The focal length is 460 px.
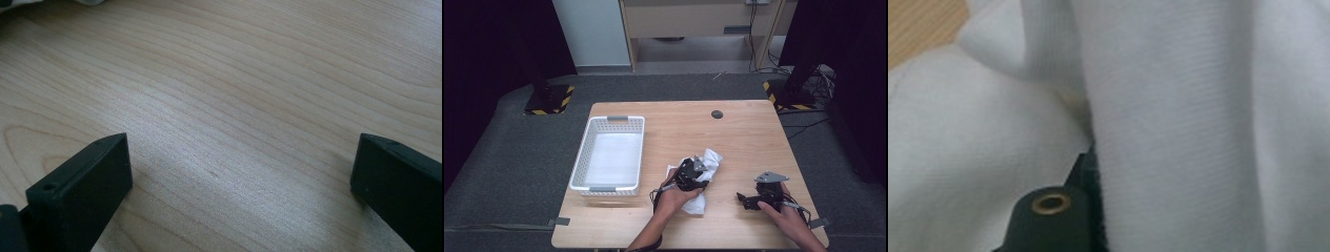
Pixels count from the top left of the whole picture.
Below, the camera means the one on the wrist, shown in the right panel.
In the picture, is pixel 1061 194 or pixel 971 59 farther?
pixel 971 59

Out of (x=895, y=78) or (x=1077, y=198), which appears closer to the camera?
(x=1077, y=198)

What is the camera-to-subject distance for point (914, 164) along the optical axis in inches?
4.76

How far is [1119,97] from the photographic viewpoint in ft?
0.224

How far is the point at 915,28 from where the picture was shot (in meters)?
0.166

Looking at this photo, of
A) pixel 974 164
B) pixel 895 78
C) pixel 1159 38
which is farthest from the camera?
pixel 895 78

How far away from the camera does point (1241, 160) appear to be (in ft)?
0.227

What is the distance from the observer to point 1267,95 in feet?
0.255

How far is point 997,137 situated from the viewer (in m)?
0.124

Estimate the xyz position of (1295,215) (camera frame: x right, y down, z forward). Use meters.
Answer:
(0.032, 0.016, 0.076)

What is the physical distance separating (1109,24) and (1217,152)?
2.5cm

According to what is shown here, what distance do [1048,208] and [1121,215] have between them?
1.5 centimetres

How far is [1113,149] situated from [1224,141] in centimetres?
1.7

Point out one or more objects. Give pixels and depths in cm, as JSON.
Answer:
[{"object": "cloth", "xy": [1213, 38], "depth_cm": 6.5}]

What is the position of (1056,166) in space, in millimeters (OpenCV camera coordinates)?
(-13, 11, 126)

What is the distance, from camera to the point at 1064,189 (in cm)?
8.2

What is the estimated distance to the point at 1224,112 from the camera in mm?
66
